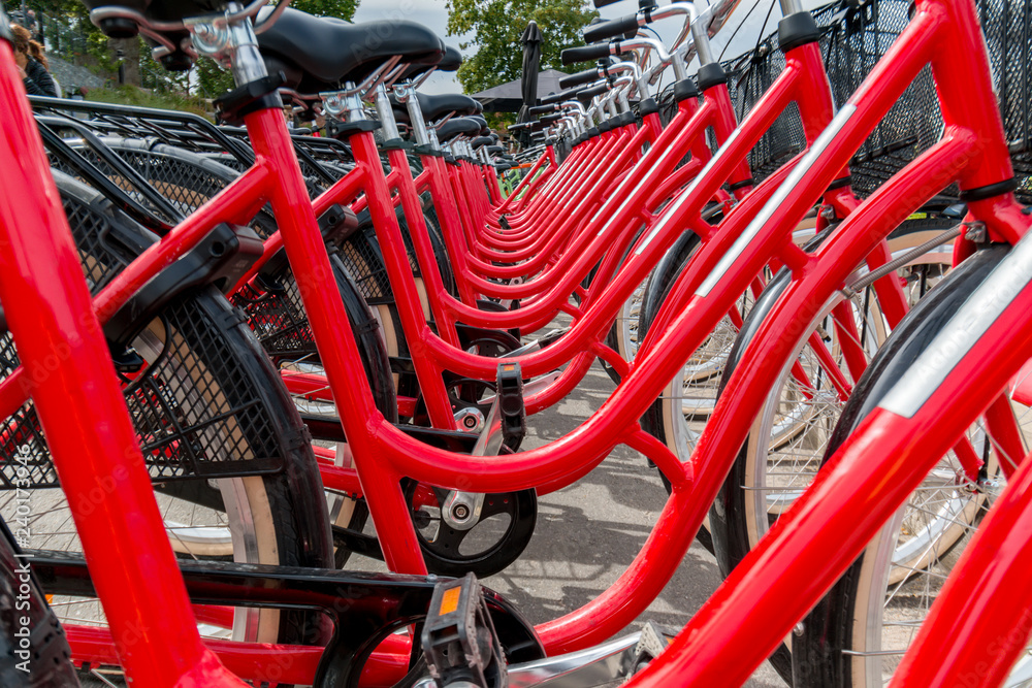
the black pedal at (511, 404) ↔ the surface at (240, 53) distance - 49 centimetres
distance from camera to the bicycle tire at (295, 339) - 116 centimetres
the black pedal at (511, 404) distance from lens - 103 centimetres
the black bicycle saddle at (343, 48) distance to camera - 96 centimetres
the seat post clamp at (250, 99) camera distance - 78 centimetres
